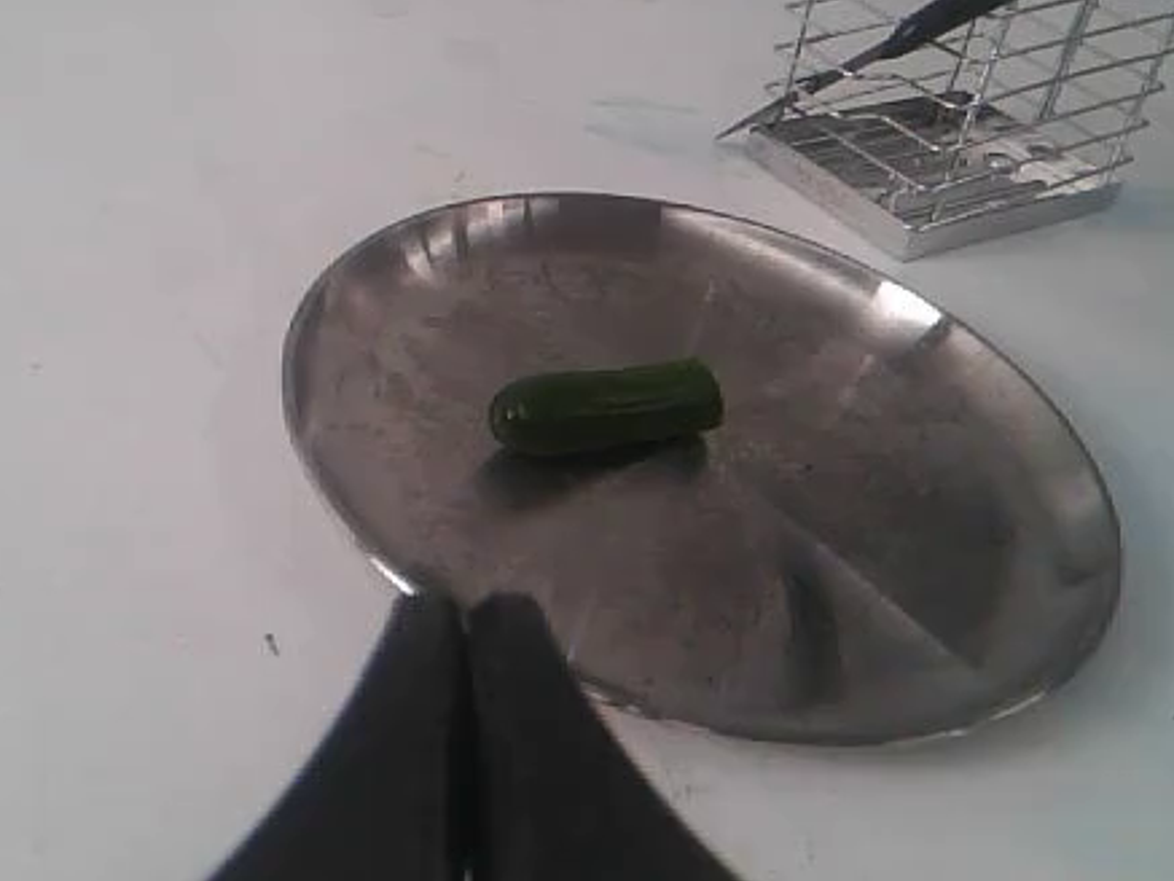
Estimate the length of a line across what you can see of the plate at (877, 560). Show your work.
Real size ≈ 25.3 cm
Opposite edges: (322, 275), (1087, 657)
Size in pixels = √((1087 − 322)² + (657 − 275)²) = 855 px
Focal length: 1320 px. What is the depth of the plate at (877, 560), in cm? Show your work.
Depth = focal length × real size ÷ size in pixels = 1320 × 25.3 ÷ 855 = 39.1 cm
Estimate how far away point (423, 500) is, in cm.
37.9
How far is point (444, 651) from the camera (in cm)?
10.2
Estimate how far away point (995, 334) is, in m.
0.52
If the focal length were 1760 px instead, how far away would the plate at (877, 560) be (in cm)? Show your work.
Depth = focal length × real size ÷ size in pixels = 1760 × 25.3 ÷ 855 = 52.1 cm
